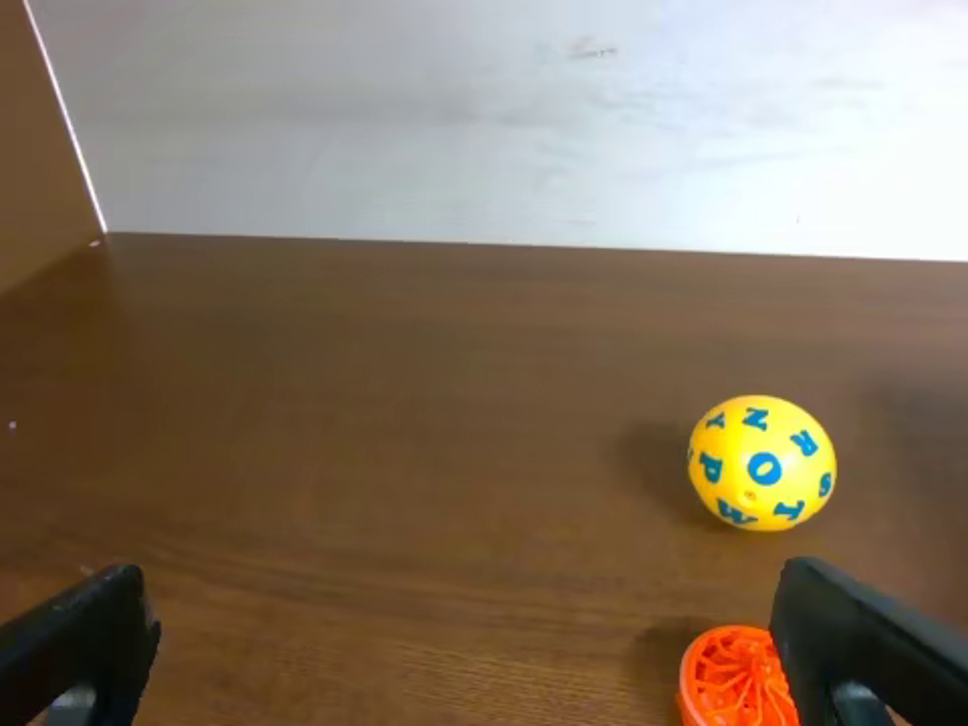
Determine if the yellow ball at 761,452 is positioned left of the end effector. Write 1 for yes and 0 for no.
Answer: 0
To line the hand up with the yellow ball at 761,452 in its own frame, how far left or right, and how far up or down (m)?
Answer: Aligning the claw with the yellow ball at 761,452 in the gripper's own frame takes 0.128 m right and 0.089 m down.
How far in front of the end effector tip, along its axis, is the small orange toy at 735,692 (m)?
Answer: The small orange toy at 735,692 is 0.085 m ahead.
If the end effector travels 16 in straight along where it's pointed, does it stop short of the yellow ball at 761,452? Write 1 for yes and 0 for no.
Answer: 0
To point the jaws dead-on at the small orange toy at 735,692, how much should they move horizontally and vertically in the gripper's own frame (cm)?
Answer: To center the small orange toy at 735,692 on the tool axis, the gripper moves 9.4 cm right and 13.4 cm down.
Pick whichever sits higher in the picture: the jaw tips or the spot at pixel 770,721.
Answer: The jaw tips are higher in the picture.
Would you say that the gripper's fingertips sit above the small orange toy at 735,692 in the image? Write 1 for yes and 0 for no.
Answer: 1.
